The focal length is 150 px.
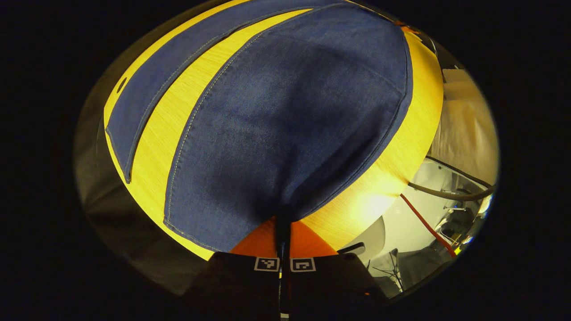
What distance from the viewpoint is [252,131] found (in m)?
0.124

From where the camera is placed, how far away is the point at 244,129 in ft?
0.405

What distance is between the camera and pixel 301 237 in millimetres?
99

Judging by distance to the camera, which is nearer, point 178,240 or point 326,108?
point 326,108

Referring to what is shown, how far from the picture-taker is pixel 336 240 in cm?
15.1

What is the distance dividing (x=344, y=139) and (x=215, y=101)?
0.134 m

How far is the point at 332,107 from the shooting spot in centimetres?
11.8

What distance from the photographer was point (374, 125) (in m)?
0.119

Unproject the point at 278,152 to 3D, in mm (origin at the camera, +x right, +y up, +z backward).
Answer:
(-6, 10, -127)

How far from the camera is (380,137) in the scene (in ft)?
0.392

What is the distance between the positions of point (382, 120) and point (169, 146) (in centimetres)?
24.5

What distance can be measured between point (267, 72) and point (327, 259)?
17.5 centimetres

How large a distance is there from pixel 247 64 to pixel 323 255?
198mm

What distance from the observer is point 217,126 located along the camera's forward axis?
123 millimetres

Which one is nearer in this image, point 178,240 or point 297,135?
point 297,135

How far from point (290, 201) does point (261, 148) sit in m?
0.065

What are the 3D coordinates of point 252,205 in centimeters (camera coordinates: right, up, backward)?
(-3.4, -5.0, -13.7)

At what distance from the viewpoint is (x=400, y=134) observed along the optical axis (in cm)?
12.3

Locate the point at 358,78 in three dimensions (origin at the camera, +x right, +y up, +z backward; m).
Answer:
(0.075, 0.099, -0.109)

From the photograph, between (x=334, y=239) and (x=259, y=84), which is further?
(x=334, y=239)

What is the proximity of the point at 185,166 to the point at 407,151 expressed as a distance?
262 mm
